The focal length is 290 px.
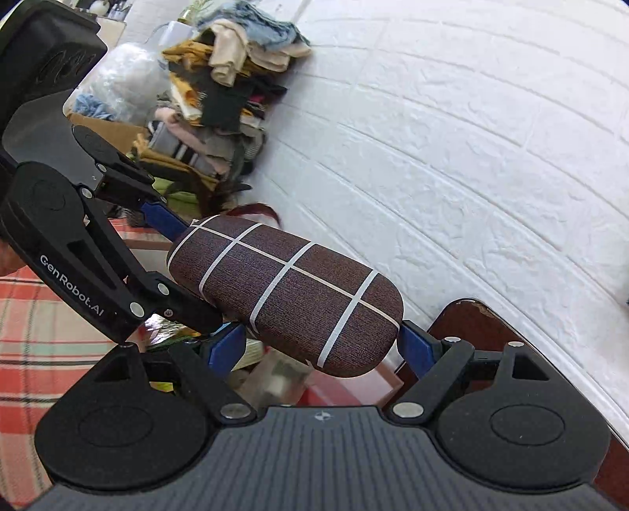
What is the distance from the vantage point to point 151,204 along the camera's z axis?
7.24 inches

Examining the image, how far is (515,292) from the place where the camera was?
0.850ft

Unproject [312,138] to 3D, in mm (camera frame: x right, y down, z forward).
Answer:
(-19, -205, 496)

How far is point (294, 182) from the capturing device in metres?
0.519

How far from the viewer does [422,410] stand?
0.056 m

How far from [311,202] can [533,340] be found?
0.385m

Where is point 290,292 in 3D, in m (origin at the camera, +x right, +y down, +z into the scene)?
(-0.015, 0.018, 0.135)

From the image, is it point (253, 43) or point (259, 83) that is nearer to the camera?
point (253, 43)

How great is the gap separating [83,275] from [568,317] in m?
0.360

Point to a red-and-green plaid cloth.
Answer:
[35,334]

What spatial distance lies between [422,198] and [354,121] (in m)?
0.181

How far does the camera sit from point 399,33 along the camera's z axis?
1.220 feet

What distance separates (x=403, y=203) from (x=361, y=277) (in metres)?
0.250

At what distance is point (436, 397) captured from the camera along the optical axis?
0.060 metres

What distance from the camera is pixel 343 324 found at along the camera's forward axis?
0.407ft

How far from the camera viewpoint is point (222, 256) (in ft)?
0.494

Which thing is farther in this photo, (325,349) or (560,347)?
(560,347)

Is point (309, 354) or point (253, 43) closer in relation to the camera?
point (309, 354)
